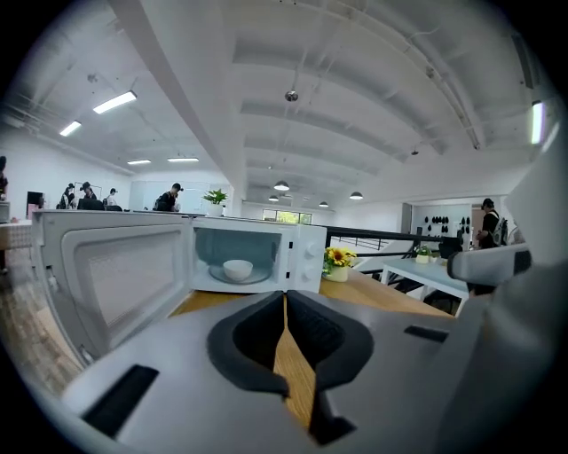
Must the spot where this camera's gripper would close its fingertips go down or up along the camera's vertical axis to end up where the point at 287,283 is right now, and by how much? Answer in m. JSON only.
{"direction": "down", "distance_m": 0.143}

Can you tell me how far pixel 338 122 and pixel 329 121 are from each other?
23.4cm

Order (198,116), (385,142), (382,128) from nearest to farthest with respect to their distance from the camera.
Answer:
1. (198,116)
2. (382,128)
3. (385,142)

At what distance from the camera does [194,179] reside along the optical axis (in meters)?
4.279

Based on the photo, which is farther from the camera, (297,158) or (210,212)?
(297,158)

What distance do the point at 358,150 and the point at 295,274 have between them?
4.846 m

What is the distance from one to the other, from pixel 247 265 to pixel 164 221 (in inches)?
11.69

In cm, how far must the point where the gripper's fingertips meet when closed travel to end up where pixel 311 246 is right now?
30.7

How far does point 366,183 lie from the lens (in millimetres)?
5215

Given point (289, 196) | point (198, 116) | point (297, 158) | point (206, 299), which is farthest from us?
point (289, 196)

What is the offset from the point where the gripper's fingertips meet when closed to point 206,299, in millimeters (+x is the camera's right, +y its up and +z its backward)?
(-257, -181, -254)

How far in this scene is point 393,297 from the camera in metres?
0.428

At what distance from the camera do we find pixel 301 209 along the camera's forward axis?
6.727 metres

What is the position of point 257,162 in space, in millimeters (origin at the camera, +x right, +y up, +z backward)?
(-1020, 2519, -4888)

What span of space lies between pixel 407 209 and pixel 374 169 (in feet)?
7.404

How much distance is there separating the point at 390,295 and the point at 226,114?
3.310m

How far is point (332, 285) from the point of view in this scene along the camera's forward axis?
56.0 cm

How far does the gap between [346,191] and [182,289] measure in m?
6.820

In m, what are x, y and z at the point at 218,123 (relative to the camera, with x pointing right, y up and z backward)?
(-1.113, 1.770, -1.816)

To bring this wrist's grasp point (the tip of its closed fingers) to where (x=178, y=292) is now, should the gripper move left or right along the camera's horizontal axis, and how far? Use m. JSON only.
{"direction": "left", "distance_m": 0.304}

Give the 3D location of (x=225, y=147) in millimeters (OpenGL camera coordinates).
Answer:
(-1248, 1710, -2499)

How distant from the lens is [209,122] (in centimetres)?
150.4

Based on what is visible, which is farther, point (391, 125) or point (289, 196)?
point (289, 196)

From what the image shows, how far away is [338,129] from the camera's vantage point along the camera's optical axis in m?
2.988

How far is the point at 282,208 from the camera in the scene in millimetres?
6666

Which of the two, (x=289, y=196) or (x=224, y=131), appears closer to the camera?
(x=224, y=131)

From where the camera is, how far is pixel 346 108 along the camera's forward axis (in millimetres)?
2268
